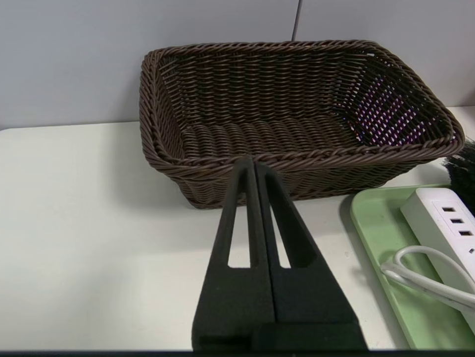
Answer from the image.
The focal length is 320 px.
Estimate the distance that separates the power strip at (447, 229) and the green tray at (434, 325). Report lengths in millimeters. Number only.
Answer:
87
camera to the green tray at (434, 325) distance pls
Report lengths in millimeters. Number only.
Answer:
268
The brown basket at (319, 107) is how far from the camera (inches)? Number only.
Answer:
17.5
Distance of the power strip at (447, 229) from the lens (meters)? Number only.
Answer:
0.295
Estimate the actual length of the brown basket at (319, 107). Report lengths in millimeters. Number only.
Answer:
296
